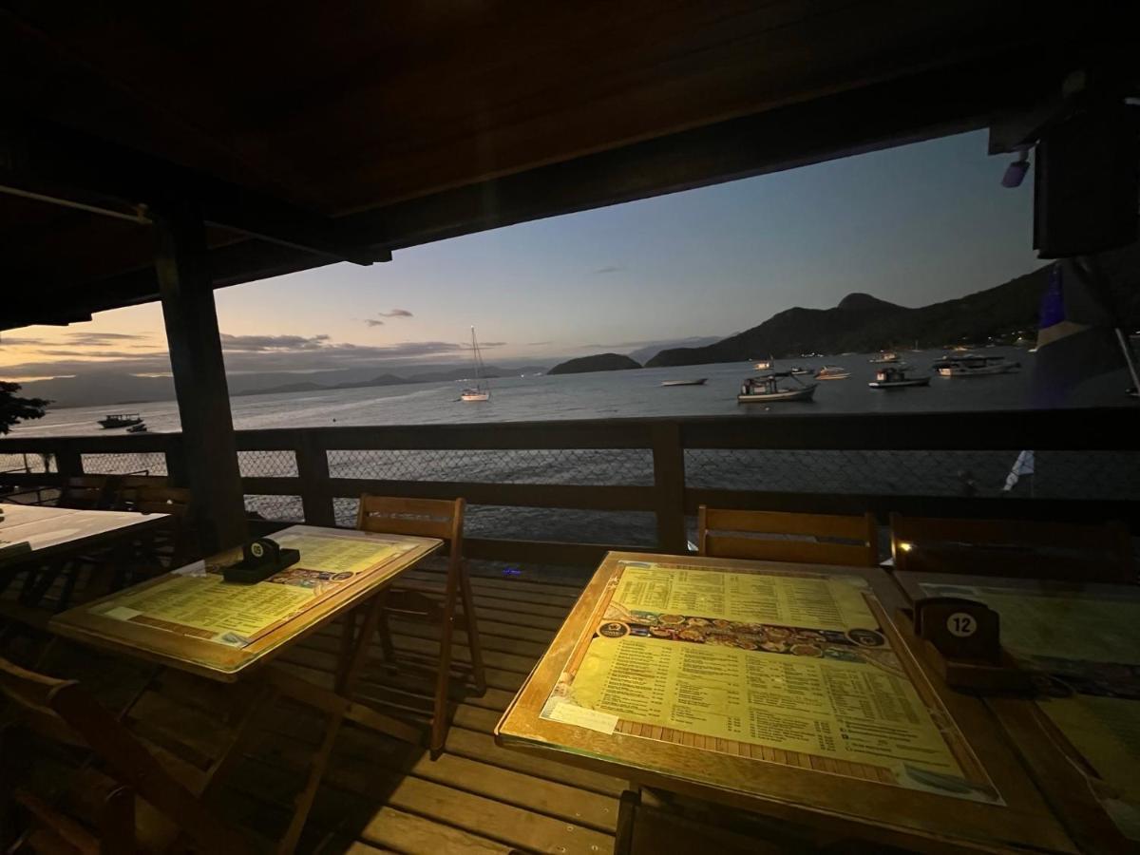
[request] Which has the larger distance to the camera, pixel <1138, 15> or the laminated menu near <762, 674>? Use a full sentence.
[reply] Between pixel <1138, 15> and the laminated menu near <762, 674>, the one lying at greater depth is pixel <1138, 15>.
[request] Which has the larger distance to the camera, pixel <1091, 41> or the napkin holder near <964, 645>? Use a full sentence.
[reply] Between pixel <1091, 41> and the napkin holder near <964, 645>, the one lying at greater depth is pixel <1091, 41>.
[request] Which has the larger distance to the camera, pixel <1100, 96> or pixel <983, 681>? Use a full sentence.
[reply] Between pixel <1100, 96> and pixel <983, 681>, the one lying at greater depth is pixel <1100, 96>.
[request] The laminated menu near <762, 674> and the napkin holder near <964, 645>: distance? Use a full sentence.
[reply] The Euclidean distance from the laminated menu near <762, 674> to the napkin holder near <964, 645> measures 9.1 inches.
[request] How far from pixel <1100, 96> is pixel <1091, 41>? Use a full sentence.
[reply] Measured point to point, pixel <1091, 41> and pixel <1100, 96> are 4.1 inches apart.
